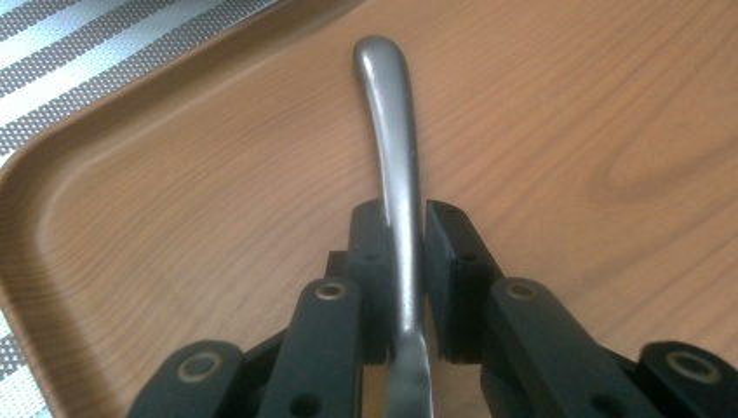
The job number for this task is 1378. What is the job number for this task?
The job number is 1378.

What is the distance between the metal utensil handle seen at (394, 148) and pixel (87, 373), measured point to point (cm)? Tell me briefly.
Best guess: 10.9 centimeters.

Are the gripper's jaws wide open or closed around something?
Closed around something

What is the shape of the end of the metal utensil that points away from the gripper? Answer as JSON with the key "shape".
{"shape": "rounded"}

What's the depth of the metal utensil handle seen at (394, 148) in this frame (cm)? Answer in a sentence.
It's 10.5 centimeters away.

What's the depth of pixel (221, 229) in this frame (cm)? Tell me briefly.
12.4 centimeters.

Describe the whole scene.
A black gripper holds a silver metal utensil above a brown tray with a wood-grain look. The tray has a raised, rounded rim, and a grey and white striped, textured surface shows beyond it.

